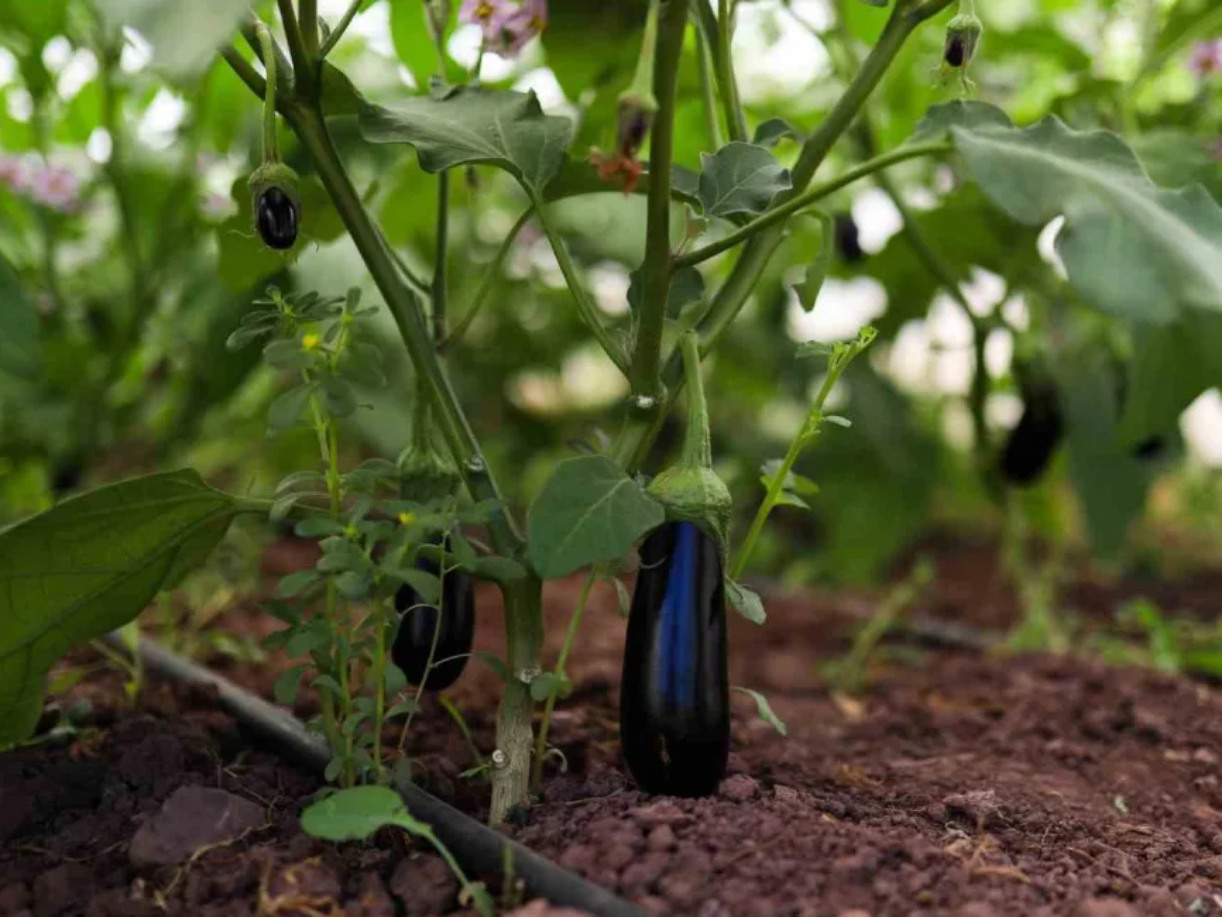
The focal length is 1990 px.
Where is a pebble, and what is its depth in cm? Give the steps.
Position in the image: (191, 826)
Endpoints: (129, 849), (254, 803)
Apparent span = √((254 - 129)² + (849 - 803)²) = 133 px
True span ≈ 5.3 cm
Depth = focal length × true span / apparent span = 1990 × 5.3 / 133 = 79.3 cm
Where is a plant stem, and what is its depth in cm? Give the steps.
Position in the image: (810, 199)
Endpoints: (673, 264), (944, 140)
Apparent span = √((944 - 673)² + (264 - 140)²) = 298 px
True span ≈ 11.6 cm
Depth = focal length × true span / apparent span = 1990 × 11.6 / 298 = 77.5 cm
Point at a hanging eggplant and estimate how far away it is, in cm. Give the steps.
Position in the image: (682, 624)
Endpoints: (669, 794), (690, 332)
Apparent span = √((690 - 669)² + (794 - 332)²) = 462 px
True span ≈ 18.6 cm
Depth = focal length × true span / apparent span = 1990 × 18.6 / 462 = 80.1 cm
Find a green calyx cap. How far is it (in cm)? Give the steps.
Position in the image: (694, 463)
Endpoints: (687, 332), (706, 533)
Apparent span = √((706 - 687)² + (533 - 332)²) = 202 px
True span ≈ 8.0 cm
Depth = focal length × true span / apparent span = 1990 × 8.0 / 202 = 78.8 cm
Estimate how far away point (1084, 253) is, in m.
0.728
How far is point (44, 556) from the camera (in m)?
0.814
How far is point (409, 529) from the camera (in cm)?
76.0
